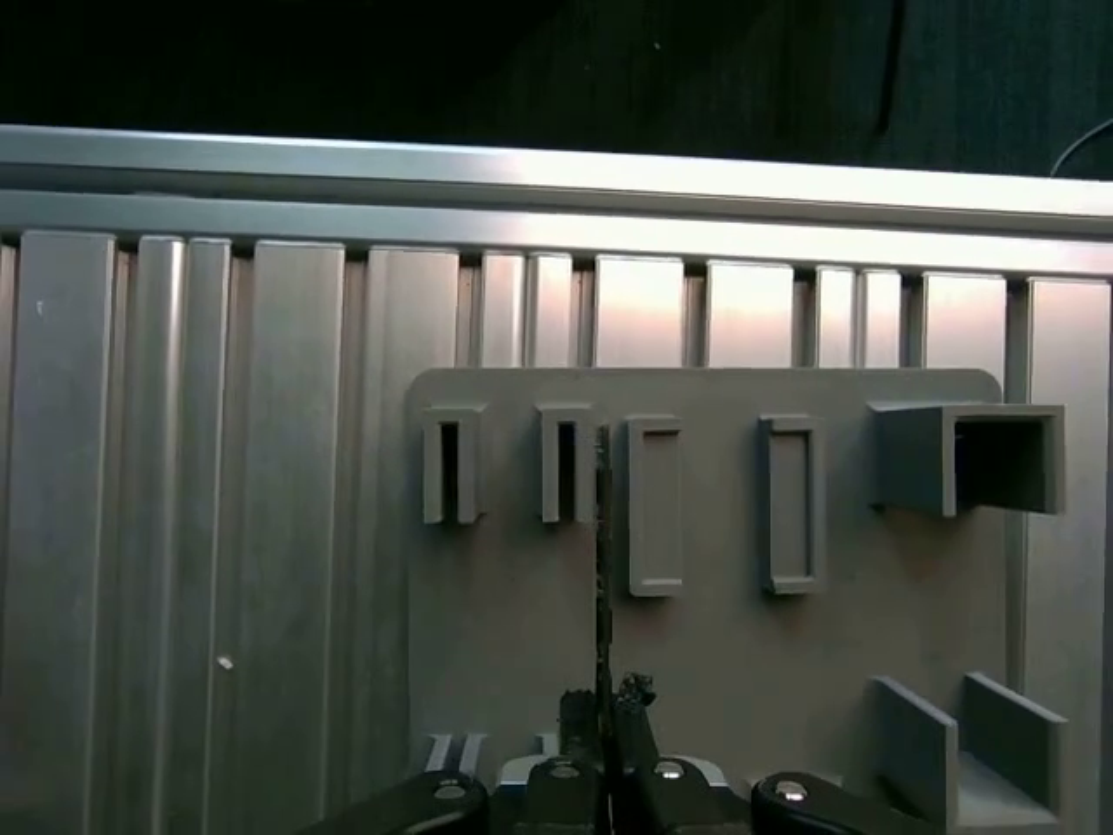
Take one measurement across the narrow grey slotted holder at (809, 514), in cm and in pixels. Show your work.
Physical size ≈ 20.8 cm
Opposite edges: (409, 601), (1006, 601)
Size in the image = 1006 − 409 = 597 px
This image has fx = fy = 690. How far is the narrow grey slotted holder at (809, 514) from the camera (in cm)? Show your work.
Distance = focal length × physical size / size in the image = 690 × 20.8 / 597 = 24.0 cm
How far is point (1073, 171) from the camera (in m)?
1.12
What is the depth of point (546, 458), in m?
0.22
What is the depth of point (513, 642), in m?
0.23
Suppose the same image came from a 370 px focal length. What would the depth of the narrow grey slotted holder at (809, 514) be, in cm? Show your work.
Distance = focal length × physical size / size in the image = 370 × 20.8 / 597 = 12.9 cm
